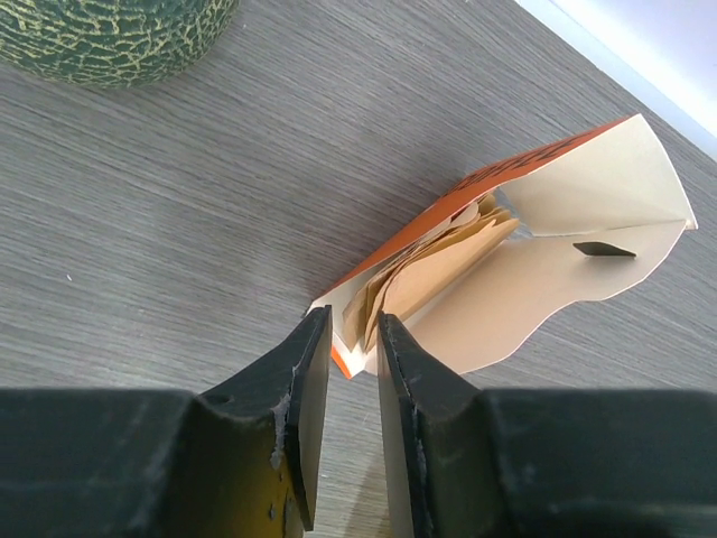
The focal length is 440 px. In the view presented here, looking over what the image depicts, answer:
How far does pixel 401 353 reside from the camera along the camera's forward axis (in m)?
0.10

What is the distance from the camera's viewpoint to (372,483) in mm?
272

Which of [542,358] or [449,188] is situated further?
[542,358]

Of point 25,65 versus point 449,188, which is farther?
point 449,188

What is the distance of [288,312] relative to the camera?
24.6cm

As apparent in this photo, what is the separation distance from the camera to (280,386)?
0.271 feet

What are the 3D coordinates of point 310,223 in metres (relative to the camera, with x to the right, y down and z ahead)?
(-0.028, -0.025, 0.249)

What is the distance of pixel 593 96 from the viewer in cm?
32.3

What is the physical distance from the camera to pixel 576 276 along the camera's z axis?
20.2 cm

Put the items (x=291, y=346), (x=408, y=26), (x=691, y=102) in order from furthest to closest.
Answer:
(x=691, y=102)
(x=408, y=26)
(x=291, y=346)

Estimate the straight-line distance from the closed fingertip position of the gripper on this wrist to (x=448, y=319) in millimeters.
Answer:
109

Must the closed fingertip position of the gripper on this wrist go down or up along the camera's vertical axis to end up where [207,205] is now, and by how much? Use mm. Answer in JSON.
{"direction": "up", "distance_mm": 51}

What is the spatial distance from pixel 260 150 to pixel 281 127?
1.8cm

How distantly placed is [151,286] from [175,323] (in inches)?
0.87

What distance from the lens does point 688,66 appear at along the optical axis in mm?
337

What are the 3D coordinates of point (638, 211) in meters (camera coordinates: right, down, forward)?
(0.121, -0.025, 0.189)

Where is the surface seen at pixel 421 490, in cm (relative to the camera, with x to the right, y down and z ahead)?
(0.9, 3.1, 6.2)

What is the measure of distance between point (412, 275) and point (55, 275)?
0.17 metres

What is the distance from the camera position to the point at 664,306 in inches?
14.44

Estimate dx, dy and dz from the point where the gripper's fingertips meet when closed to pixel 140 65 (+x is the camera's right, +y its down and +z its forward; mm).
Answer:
(-75, -89, 4)

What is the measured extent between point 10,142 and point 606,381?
410mm

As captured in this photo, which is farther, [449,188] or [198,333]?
[449,188]

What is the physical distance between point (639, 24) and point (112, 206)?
36.9cm

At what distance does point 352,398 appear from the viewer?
26.4 centimetres

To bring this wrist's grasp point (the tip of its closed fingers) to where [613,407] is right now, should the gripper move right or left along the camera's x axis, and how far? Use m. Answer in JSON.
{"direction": "right", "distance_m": 0.022}

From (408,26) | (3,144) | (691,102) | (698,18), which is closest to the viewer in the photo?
(3,144)

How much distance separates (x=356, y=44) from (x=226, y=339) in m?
0.18
